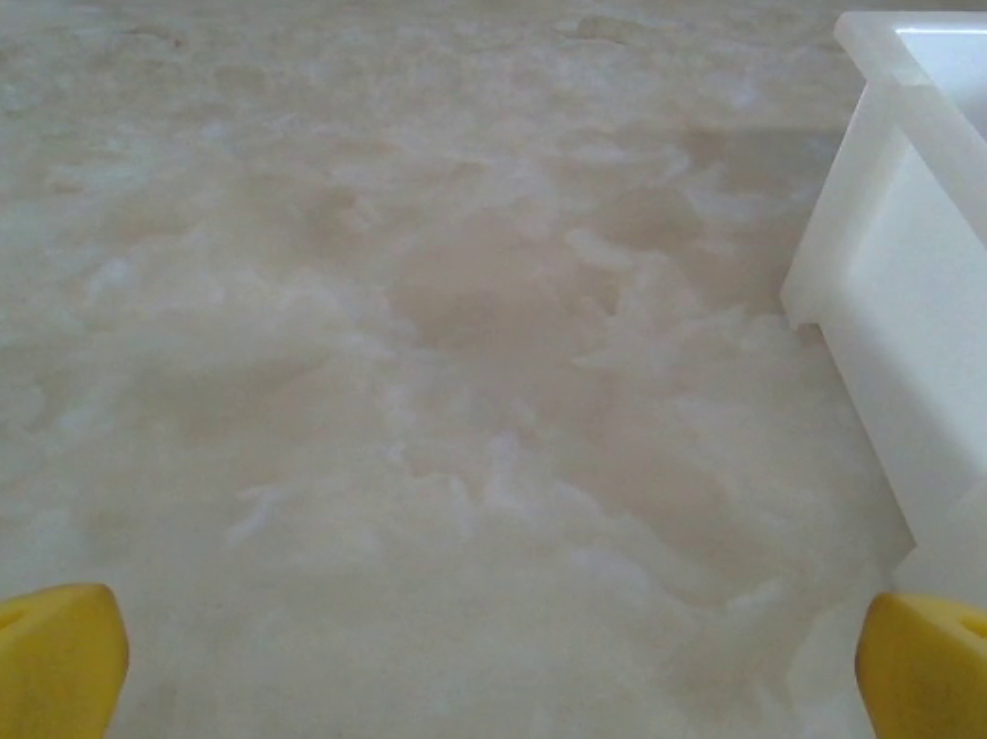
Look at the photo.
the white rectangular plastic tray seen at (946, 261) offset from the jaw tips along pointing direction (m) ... 0.081
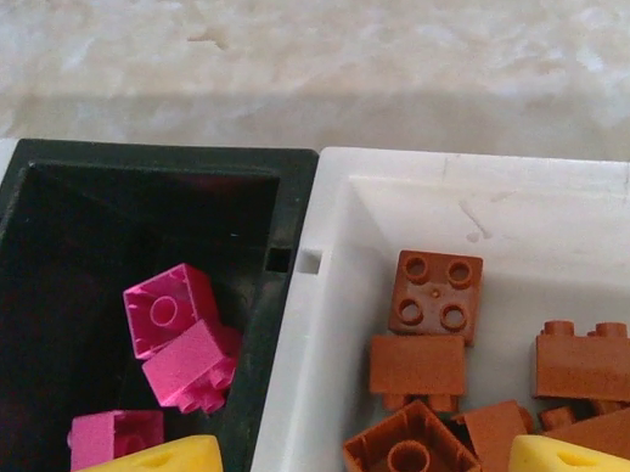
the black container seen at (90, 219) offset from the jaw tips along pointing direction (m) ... 0.118
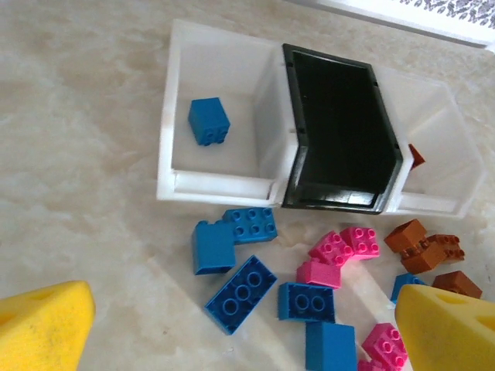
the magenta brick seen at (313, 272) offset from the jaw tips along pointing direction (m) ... 0.148
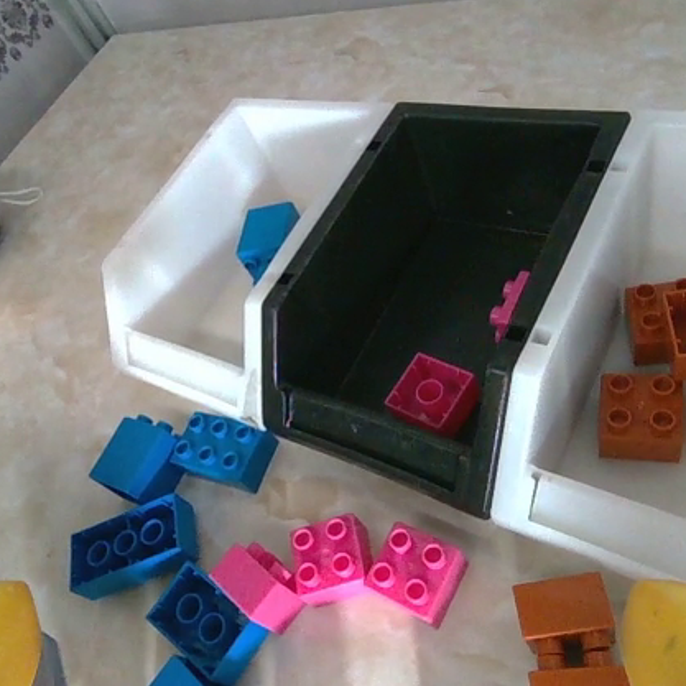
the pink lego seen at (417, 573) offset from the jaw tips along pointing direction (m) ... 0.135
